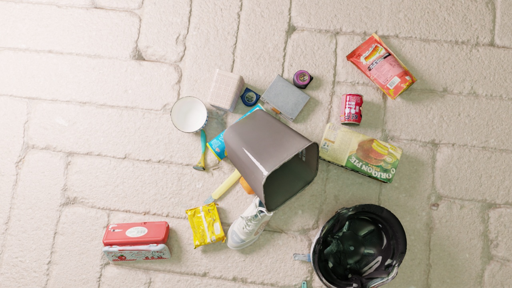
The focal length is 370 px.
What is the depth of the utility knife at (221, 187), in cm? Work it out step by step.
Edge pixels: (238, 171), (206, 204)
Physical size parallel to the image plane ≈ 14.5 cm
Size in the image = √((238 − 206)² + (204 − 171)²) = 46 px
Depth = focal length × physical size / size in the image = 370 × 14.5 / 46 = 116.6 cm
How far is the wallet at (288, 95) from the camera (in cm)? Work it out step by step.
Edge pixels: (268, 86), (301, 110)
Physical size parallel to the image plane ≈ 12.9 cm
Size in the image = √((301 − 268)² + (110 − 86)²) = 41 px
Depth = focal length × physical size / size in the image = 370 × 12.9 / 41 = 116.4 cm
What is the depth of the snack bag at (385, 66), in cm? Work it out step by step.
Edge pixels: (359, 45), (402, 92)
Physical size parallel to the image plane ≈ 20.2 cm
Size in the image = √((402 − 359)² + (92 − 45)²) = 64 px
Depth = focal length × physical size / size in the image = 370 × 20.2 / 64 = 116.8 cm
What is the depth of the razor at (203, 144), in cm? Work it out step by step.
Edge pixels: (201, 129), (198, 170)
Physical size parallel to the image plane ≈ 13.0 cm
Size in the image = √((201 − 198)² + (170 − 129)²) = 41 px
Depth = focal length × physical size / size in the image = 370 × 13.0 / 41 = 117.3 cm
